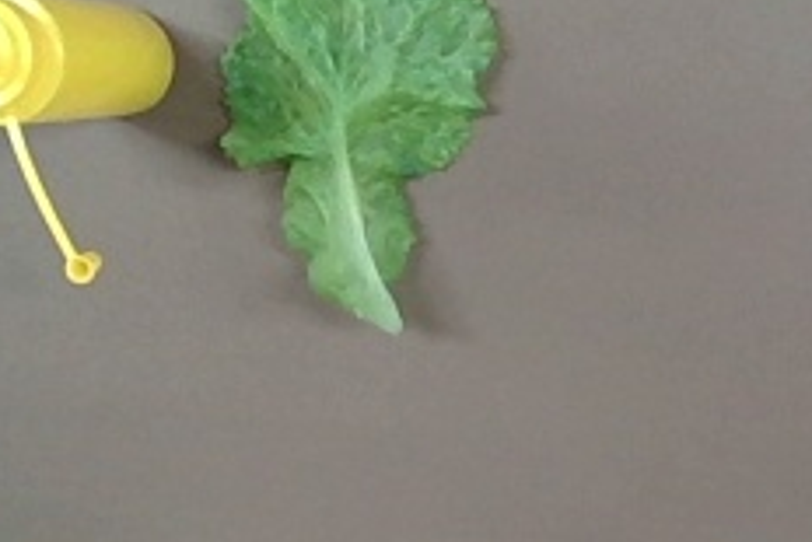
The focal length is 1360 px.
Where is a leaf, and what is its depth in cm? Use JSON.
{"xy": [358, 61], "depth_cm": 57.2}
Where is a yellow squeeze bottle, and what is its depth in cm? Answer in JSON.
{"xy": [19, 54], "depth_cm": 44.7}
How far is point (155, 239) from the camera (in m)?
0.610
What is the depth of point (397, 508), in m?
0.631
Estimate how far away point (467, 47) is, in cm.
57.9
